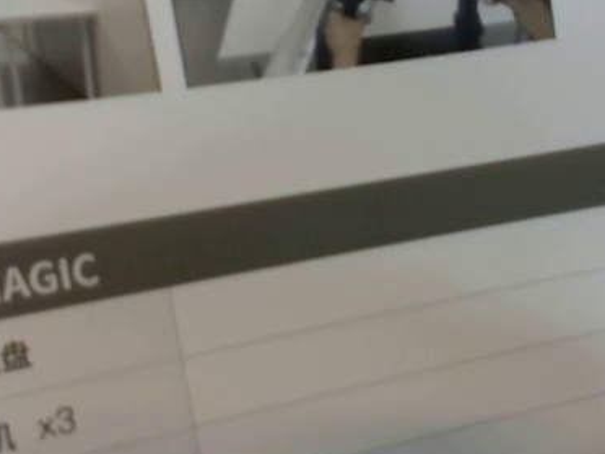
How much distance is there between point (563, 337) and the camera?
11.8 centimetres

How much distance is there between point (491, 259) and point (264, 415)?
32 mm

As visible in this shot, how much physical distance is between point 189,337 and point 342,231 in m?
0.021

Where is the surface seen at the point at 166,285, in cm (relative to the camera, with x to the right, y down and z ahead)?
(-1.4, 0.6, 10.2)

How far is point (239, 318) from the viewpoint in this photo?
0.104 meters

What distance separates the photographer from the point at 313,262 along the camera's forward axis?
0.110 meters

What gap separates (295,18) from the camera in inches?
4.24

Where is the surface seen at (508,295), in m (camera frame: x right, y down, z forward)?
(0.024, 0.008, 0.115)

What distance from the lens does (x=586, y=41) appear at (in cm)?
11.7

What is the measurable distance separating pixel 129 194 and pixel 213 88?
1.5 centimetres

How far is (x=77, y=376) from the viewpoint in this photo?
0.323ft

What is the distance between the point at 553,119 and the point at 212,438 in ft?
0.176

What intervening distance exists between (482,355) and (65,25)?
60mm

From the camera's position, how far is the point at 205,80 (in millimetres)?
104

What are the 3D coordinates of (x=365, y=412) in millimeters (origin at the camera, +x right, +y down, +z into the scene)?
(7, 21, 112)

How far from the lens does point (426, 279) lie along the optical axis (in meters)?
0.114

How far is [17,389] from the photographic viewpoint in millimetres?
97

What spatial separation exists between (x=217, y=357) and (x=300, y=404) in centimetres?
1.2
